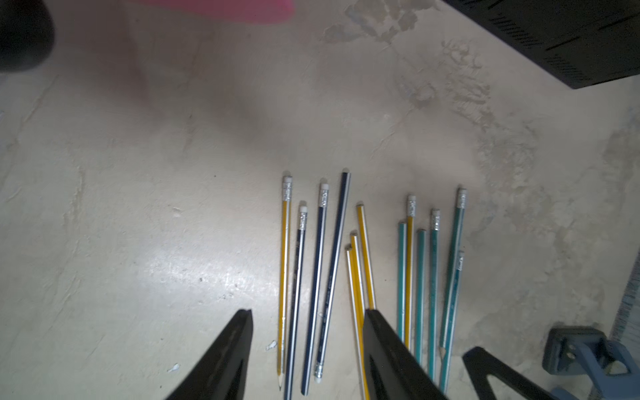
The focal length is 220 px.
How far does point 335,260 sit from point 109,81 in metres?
0.206

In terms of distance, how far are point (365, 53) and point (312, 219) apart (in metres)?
0.139

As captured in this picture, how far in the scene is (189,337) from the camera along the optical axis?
0.592 feet

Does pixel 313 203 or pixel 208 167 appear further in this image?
pixel 313 203

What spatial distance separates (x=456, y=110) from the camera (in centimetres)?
21.9

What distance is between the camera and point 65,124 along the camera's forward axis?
14.6 centimetres

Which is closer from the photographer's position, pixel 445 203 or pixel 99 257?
pixel 99 257

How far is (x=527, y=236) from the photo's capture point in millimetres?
264

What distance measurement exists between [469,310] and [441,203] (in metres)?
0.126

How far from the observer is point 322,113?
0.613 feet

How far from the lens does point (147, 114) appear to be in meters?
0.157

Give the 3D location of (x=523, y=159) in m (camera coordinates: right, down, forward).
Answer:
(0.238, -0.037, 0.250)

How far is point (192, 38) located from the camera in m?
0.158

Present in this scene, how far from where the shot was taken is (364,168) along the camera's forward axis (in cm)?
20.1

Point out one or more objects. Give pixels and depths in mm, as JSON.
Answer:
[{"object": "pencils", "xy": [369, 277], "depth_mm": 210}]

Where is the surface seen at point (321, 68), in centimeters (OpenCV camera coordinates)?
(0.9, -9.6, 18.2)

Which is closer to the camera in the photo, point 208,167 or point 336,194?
point 208,167

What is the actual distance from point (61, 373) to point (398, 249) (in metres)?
0.281
